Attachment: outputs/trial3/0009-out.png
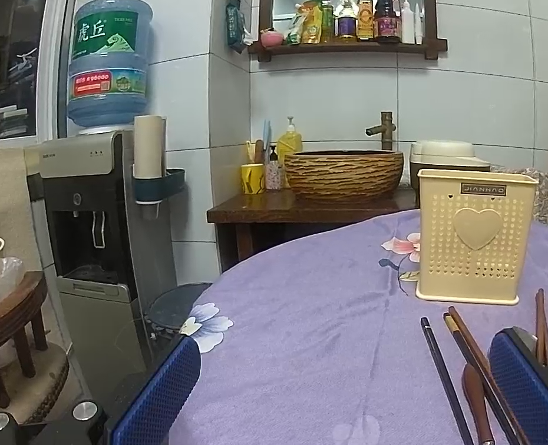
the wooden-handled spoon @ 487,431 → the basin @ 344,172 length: 0.843 meters
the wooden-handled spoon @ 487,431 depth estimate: 0.188 meters
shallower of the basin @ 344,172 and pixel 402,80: the basin @ 344,172
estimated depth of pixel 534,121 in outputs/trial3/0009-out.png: 1.157 meters
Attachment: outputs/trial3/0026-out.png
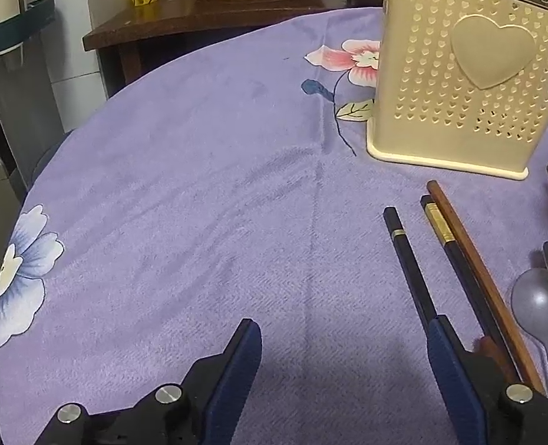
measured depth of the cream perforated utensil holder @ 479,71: 0.184 meters
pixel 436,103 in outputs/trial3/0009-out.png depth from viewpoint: 1.253 meters
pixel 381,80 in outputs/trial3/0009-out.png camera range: 1.286 meters
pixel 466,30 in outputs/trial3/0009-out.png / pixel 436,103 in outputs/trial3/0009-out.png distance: 0.350 meters
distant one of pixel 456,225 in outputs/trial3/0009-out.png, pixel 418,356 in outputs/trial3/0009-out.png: pixel 456,225 in outputs/trial3/0009-out.png
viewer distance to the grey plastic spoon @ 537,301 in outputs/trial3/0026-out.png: 0.148 meters
